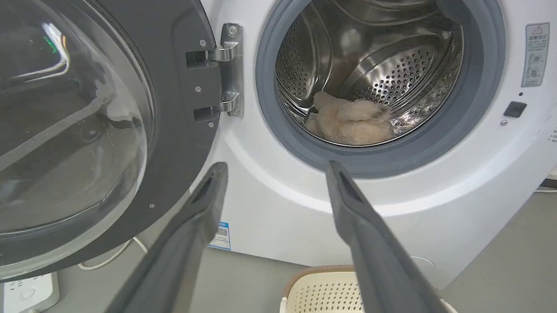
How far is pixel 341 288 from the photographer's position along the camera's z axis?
502 millimetres

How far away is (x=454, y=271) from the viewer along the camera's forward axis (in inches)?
20.59

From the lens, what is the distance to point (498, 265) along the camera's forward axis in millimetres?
660

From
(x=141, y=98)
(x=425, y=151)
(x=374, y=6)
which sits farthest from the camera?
(x=374, y=6)

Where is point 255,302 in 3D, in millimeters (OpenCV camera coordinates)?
(-54, 335, 559)

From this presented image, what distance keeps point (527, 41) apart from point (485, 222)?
30.8cm

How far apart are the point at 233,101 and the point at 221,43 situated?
3.32 inches

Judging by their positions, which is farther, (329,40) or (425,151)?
(329,40)

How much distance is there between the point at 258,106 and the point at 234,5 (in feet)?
0.483

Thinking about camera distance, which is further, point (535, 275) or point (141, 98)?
point (535, 275)

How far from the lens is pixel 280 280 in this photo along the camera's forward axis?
1.964 feet

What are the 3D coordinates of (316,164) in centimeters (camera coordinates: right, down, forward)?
(6.6, 1.4, 44.4)

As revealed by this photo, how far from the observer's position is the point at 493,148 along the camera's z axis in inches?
14.45

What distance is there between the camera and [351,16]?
0.624 meters

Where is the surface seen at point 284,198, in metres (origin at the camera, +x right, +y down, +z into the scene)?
(0.009, 0.082, 0.480)

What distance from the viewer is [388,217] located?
45.8 cm

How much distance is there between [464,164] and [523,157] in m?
0.077

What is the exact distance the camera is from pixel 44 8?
0.170 meters

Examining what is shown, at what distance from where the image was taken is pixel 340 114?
586 mm

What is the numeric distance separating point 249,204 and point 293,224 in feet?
0.337

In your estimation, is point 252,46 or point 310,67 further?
point 310,67

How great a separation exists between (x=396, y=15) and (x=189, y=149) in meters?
0.621

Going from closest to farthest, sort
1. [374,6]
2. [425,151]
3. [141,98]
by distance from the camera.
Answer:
[141,98] → [425,151] → [374,6]
